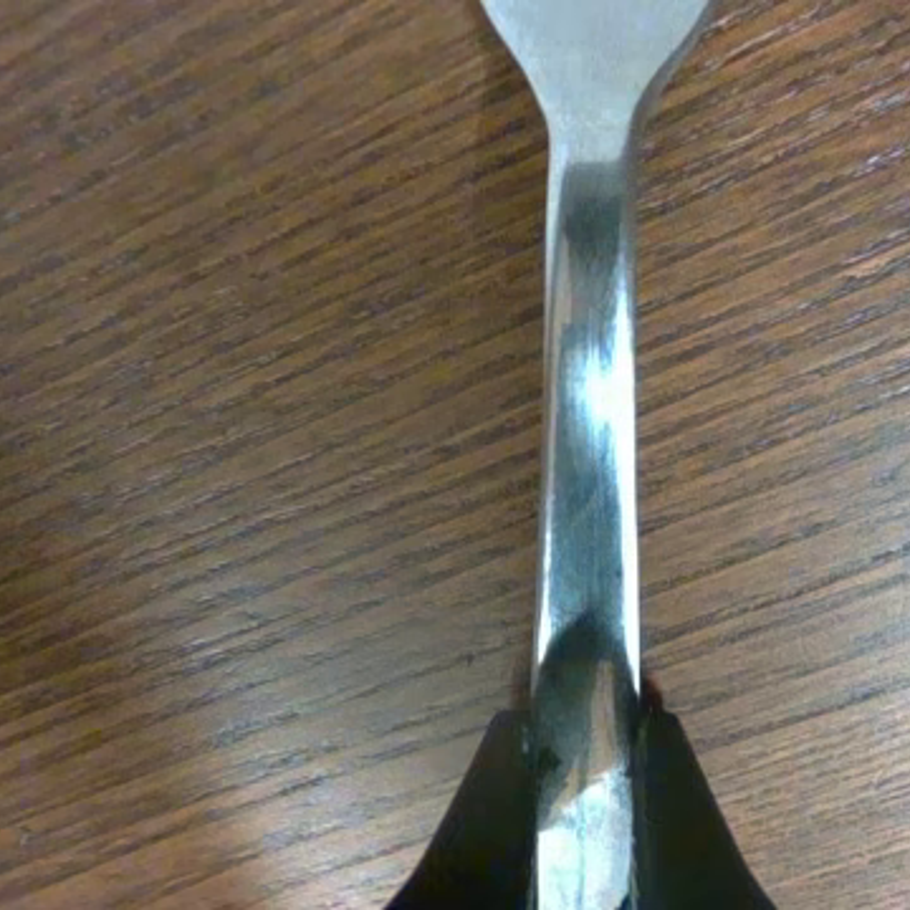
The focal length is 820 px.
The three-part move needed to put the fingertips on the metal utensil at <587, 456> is 0.00 meters to the right, 0.04 meters up and 0.00 meters forward.
